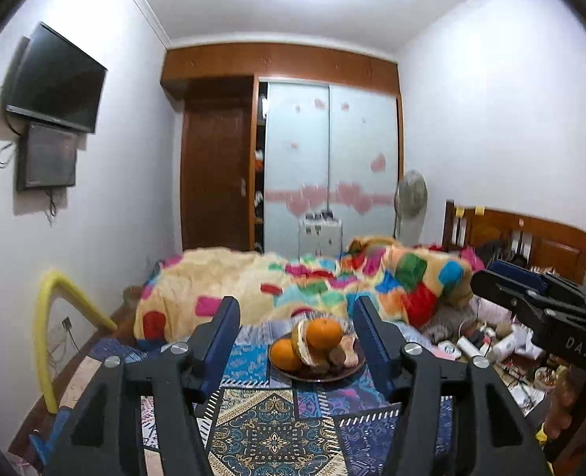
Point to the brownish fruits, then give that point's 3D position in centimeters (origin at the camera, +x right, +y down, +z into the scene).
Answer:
(336, 356), at (7.6, 20.9, 38.8)

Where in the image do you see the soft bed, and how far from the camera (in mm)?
(273, 439), 249 mm

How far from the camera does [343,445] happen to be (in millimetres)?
233

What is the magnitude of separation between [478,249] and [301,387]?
4.905ft

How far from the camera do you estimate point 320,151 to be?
7.268 feet

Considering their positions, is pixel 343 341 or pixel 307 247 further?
pixel 307 247

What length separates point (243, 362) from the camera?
0.432 metres

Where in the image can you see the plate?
(317, 379)

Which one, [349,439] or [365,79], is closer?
[349,439]

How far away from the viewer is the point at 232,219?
2773 millimetres

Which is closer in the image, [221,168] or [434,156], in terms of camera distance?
[434,156]

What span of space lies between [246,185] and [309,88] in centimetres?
128.8

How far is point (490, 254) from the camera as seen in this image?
3.399 ft

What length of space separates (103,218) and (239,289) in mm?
1217

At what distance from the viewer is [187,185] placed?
8.749 feet

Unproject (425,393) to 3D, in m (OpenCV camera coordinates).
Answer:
(0.037, 0.044, 0.051)

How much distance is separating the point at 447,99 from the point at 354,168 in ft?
3.729

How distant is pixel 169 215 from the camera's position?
2569 millimetres

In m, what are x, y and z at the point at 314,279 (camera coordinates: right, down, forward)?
(0.092, 0.176, 1.015)

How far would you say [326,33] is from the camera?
1802mm
